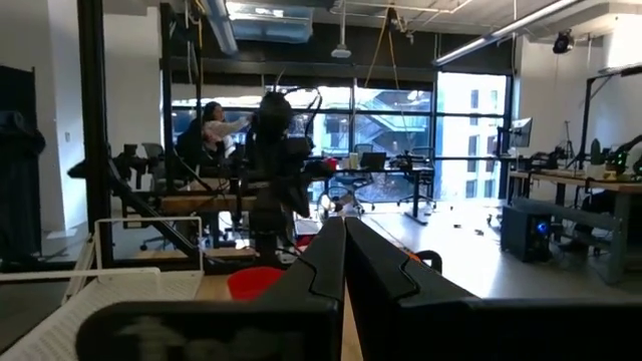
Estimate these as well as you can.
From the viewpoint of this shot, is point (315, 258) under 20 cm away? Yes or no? yes
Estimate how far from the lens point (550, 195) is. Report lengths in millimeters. 3796 mm
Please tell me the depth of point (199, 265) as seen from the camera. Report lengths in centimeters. 75.6 cm
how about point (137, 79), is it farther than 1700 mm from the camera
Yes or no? yes
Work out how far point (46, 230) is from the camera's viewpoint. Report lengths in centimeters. 344.7 cm
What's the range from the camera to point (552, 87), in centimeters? 481.2 cm
